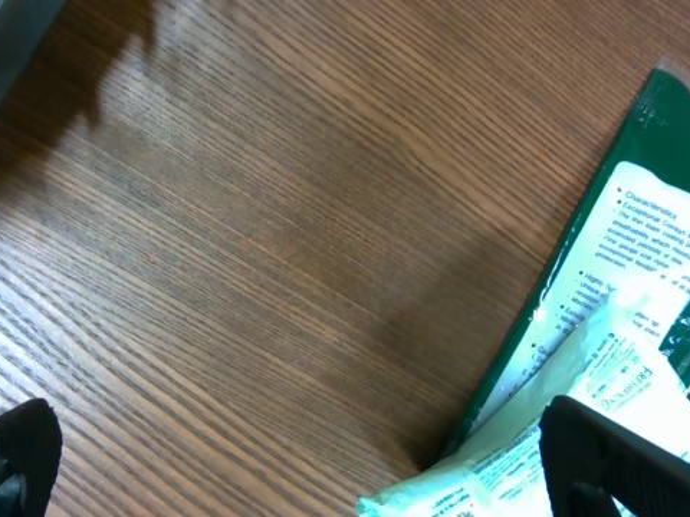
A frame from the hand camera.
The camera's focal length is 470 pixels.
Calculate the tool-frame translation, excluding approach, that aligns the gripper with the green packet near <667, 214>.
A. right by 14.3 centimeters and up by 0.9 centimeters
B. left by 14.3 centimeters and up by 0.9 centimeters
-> A
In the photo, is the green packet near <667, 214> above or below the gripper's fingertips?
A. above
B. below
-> A
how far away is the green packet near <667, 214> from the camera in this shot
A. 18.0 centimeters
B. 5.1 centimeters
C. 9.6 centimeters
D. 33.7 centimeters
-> A
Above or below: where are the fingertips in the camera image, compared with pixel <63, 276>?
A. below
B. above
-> A
